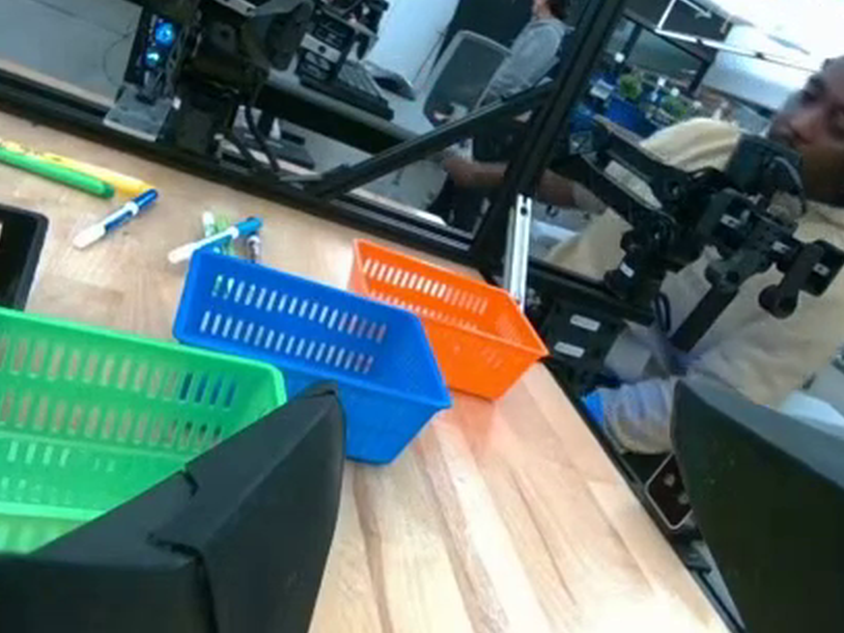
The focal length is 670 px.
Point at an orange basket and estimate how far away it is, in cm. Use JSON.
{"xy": [486, 343], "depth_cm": 49.0}
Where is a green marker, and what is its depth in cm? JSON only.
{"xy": [75, 179], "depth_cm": 56.2}
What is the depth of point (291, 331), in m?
0.41
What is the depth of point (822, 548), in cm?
7.1
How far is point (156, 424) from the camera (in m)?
0.31
